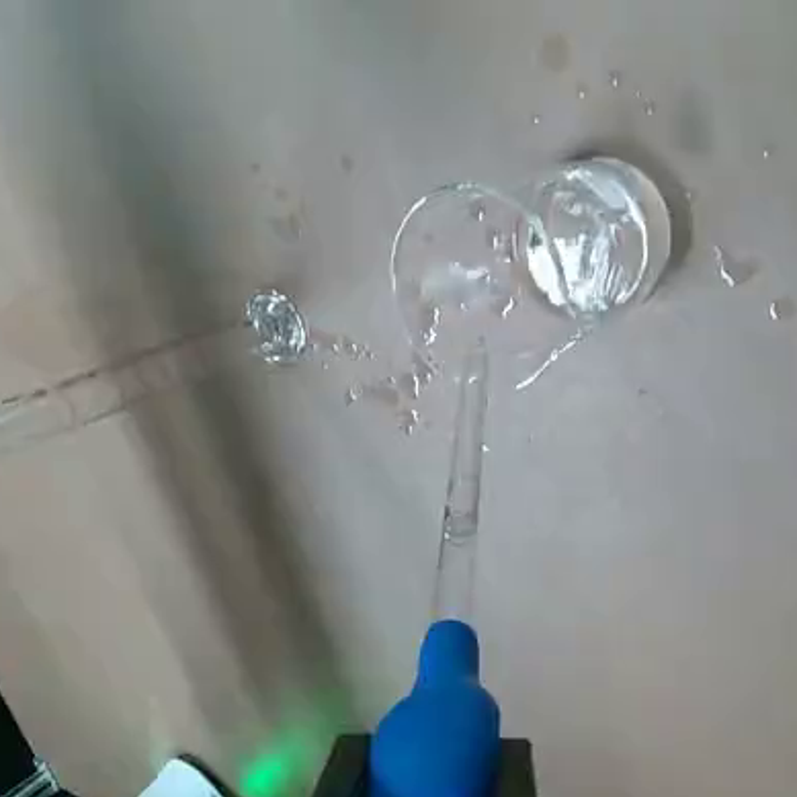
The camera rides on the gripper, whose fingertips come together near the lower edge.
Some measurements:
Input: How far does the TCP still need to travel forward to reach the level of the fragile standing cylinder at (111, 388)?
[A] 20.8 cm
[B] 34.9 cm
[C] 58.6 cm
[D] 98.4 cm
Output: [B]
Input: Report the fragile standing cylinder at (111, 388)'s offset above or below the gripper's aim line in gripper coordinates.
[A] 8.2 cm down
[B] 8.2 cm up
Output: [B]
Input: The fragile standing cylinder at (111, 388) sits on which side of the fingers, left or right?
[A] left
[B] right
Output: [A]
